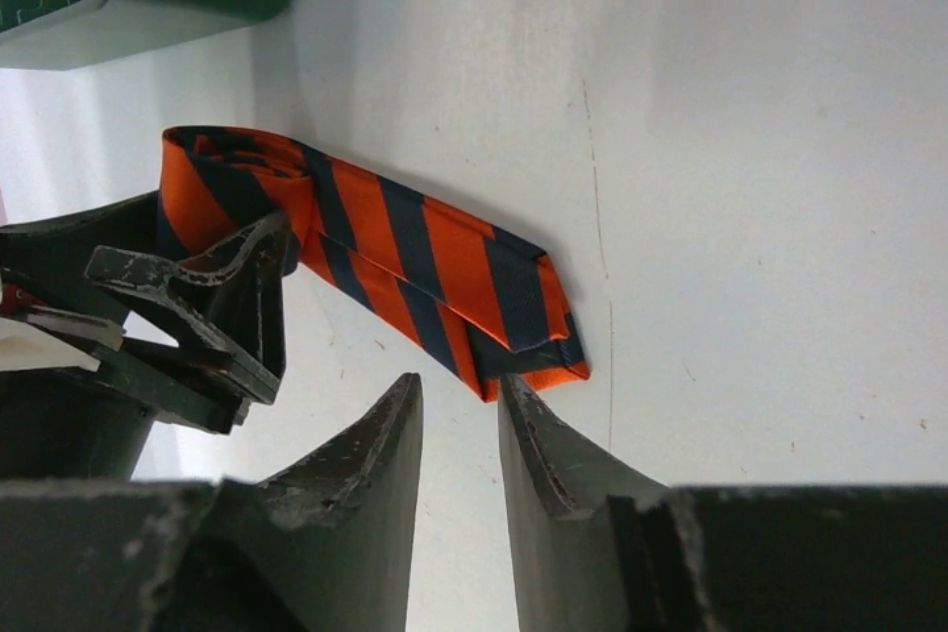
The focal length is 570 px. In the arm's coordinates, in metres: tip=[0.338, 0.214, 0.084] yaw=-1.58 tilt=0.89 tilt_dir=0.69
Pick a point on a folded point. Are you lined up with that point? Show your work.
Folded point: at (529, 349)
Spot straight below the gripper: (591, 324)
Gap right in the picture: about -0.022 m
Gap up in the picture: about -0.011 m
Picture right, in the arm's axes = (cos(yaw), sin(yaw)) = (cos(-1.58), sin(-1.58)) = (-0.009, -1.000)
Picture up, in the arm's axes = (-sin(yaw), cos(yaw)) = (1.000, -0.009)
Move = gap right * picture right + gap up * picture up = -0.022 * (-0.009, -1.000) + (-0.011) * (1.000, -0.009) = (-0.011, 0.022) m
Goal = tip + move = (0.338, 0.214) + (-0.011, 0.022) = (0.327, 0.236) m
Distance to move = sqrt((-0.011)^2 + 0.022^2) = 0.025 m
Lined up (within 0.02 m)? 0.025 >= 0.02, so no
